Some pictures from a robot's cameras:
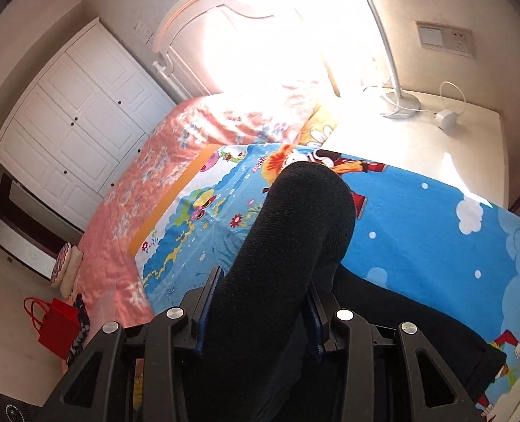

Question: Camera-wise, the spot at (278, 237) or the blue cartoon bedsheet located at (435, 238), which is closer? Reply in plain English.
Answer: The closer one is the spot at (278, 237).

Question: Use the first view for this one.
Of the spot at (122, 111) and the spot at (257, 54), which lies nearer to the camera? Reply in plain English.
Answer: Closer: the spot at (257, 54)

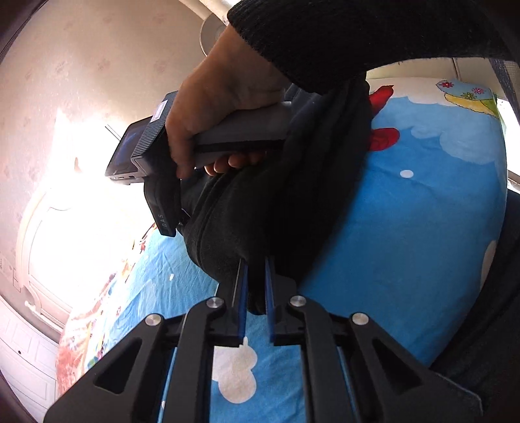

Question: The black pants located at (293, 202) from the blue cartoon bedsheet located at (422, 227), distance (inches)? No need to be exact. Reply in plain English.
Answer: About 4 in, straight-line.

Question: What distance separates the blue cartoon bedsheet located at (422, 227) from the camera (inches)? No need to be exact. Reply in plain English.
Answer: About 4 in.

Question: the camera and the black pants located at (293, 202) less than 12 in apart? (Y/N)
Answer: Y

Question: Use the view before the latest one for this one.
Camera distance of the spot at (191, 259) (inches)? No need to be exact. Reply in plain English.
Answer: It's about 22 in away.

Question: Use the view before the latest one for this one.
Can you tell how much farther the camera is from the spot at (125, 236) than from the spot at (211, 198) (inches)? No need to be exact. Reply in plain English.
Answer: Around 11 in deeper.

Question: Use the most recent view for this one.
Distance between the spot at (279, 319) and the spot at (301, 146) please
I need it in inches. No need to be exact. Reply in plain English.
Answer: Approximately 5 in.

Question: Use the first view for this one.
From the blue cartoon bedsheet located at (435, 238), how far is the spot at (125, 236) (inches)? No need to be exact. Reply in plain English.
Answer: About 47 in.

